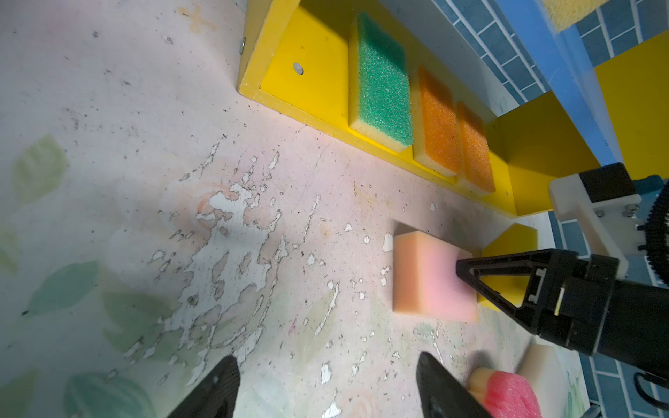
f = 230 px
If I crop the image to keep only what lies right of the gripper, will the orange sponge at 477,180 still be in the crop? Answer: yes
From the camera's perspective, if the gripper moves sideways to knock the orange sponge at 477,180 aside, is the gripper side closest to the orange sponge at 477,180 its right or left? Answer: right
If the green-topped sponge at 379,94 were in the middle of the frame, which direction, left or right, would the camera turn to put the pink sponge at 502,391 there instead? Answer: right
To crop the green-topped sponge at 379,94 out of this picture while leaving the pink sponge at 502,391 in, which edge, left or right, should the crop come from? Answer: left
